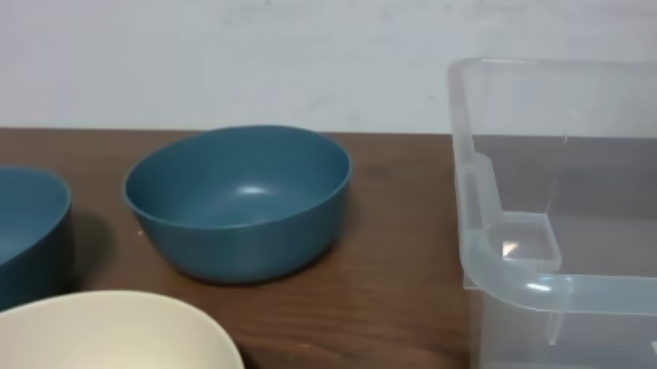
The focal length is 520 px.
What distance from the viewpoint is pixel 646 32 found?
1.707 feet

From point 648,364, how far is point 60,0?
64.0 centimetres

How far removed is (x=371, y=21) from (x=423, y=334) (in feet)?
1.16

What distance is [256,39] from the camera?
588 mm

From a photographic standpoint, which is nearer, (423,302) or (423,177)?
(423,302)

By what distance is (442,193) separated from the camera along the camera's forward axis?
48.7cm

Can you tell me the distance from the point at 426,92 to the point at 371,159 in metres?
0.10

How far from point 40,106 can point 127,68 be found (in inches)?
5.02

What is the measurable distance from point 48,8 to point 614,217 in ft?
2.01

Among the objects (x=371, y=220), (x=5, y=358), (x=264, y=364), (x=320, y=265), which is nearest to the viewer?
(x=5, y=358)

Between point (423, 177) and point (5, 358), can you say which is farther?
point (423, 177)

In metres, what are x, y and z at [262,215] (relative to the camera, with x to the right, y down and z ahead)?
(-0.056, 0.028, 0.467)

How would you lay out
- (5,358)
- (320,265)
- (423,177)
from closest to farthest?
(5,358) → (320,265) → (423,177)

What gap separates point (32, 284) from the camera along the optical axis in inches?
12.83

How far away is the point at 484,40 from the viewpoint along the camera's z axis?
55.1cm

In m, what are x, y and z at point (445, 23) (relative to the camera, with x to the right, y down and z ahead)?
(0.124, -0.169, 0.548)

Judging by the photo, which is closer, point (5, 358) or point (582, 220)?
point (5, 358)

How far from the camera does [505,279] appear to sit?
0.17 meters

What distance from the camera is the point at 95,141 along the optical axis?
0.63 m

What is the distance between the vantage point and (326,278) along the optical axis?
1.272 feet

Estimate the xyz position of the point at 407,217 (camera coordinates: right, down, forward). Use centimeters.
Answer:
(7.0, 2.9, 45.4)

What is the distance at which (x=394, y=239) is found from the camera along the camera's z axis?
42.5 cm

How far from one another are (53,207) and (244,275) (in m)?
0.15
